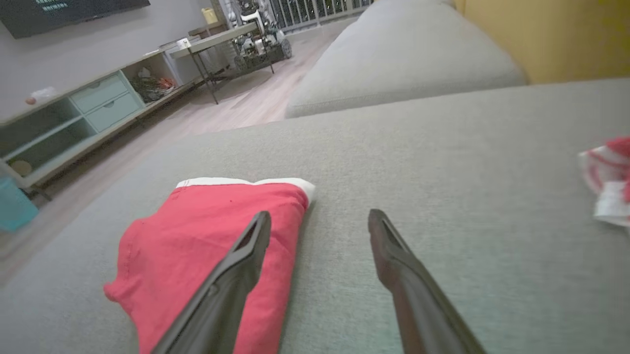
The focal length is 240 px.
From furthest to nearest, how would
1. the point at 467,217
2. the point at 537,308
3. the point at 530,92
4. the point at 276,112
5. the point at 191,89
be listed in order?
the point at 191,89, the point at 276,112, the point at 530,92, the point at 467,217, the point at 537,308

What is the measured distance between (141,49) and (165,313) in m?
2.882

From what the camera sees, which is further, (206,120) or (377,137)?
(206,120)

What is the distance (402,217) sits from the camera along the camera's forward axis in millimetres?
195

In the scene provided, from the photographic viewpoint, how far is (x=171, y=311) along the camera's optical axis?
0.154 metres

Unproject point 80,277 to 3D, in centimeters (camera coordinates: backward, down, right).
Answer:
(-26.3, 11.2, -26.3)

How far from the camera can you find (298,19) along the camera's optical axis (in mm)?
3317

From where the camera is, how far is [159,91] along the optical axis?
2103 mm

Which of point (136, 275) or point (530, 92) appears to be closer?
point (136, 275)

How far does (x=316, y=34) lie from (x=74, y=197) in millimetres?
3104

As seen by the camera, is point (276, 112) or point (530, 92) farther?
point (276, 112)

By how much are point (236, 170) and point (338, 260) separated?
0.200 metres

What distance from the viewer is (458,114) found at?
0.286 m

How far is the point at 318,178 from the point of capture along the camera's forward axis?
26.2cm

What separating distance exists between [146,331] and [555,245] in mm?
265

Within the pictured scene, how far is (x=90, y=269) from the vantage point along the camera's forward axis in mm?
268

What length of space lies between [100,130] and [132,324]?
2.072 metres

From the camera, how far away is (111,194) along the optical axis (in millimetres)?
414

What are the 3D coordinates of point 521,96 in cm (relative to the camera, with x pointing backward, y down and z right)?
(-28.8, -9.9, 25.0)

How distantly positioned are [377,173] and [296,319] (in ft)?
0.480

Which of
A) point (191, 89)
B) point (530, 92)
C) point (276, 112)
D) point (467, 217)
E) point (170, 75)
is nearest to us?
point (467, 217)

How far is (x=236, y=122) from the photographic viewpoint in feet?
5.174

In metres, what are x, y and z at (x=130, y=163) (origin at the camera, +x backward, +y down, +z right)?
(-1.573, -0.087, -1.207)
